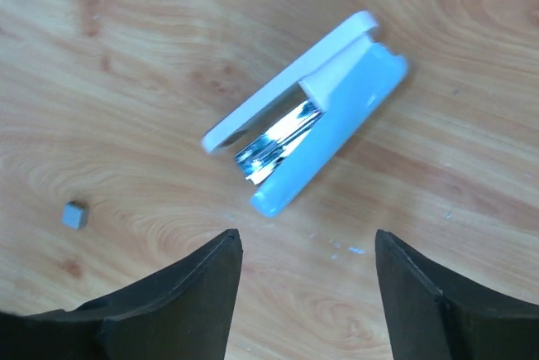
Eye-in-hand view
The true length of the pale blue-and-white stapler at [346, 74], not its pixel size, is 0.092 m.
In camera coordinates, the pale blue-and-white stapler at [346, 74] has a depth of 0.164 m.
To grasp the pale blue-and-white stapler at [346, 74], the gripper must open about 0.045 m.
